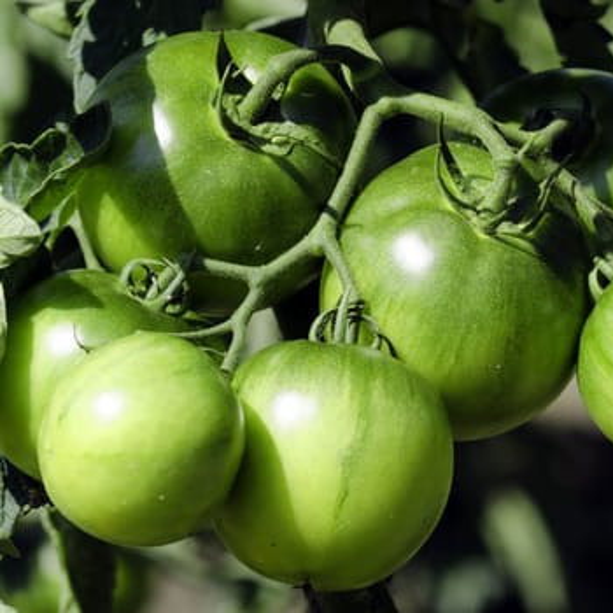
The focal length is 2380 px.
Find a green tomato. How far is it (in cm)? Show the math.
Location: (465, 295)
Edges: (373, 179), (552, 396)
Span in the image = √((552 - 373)² + (396 - 179)²) = 281 px
Real span ≈ 6.7 cm
Distance from the camera = focal length × real span / span in the image = 2380 × 6.7 / 281 = 56.7 cm
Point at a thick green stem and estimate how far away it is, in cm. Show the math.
Location: (274, 81)
Edges: (240, 114), (305, 49)
Span in the image = √((305 - 240)² + (114 - 49)²) = 92 px
Real span ≈ 2.2 cm
Distance from the camera = focal length × real span / span in the image = 2380 × 2.2 / 92 = 56.9 cm
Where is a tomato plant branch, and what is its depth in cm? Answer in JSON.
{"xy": [596, 205], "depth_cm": 58.5}
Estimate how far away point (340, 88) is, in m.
0.600
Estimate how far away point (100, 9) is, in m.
0.629
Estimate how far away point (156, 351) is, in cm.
52.7
